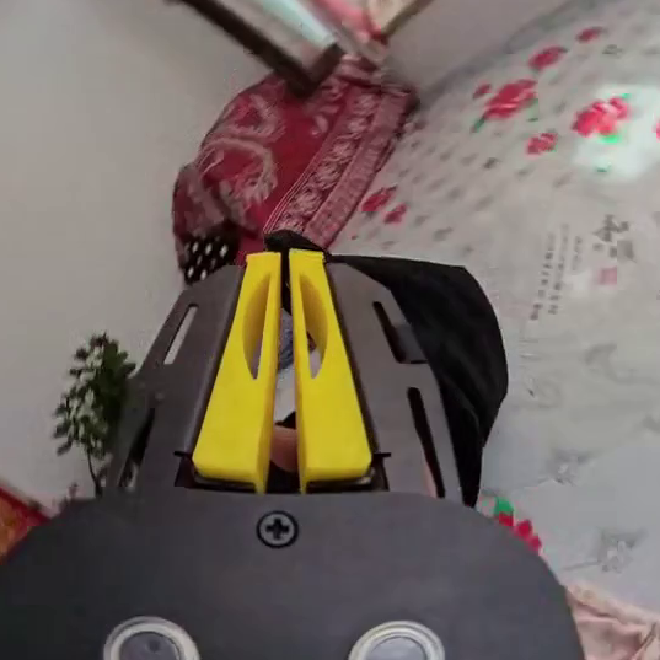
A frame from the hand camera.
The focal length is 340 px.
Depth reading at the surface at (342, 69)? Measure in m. about 1.46 m
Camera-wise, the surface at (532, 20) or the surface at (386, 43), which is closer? the surface at (532, 20)
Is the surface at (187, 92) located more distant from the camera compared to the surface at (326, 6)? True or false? true
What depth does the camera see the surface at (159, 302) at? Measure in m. about 1.70 m
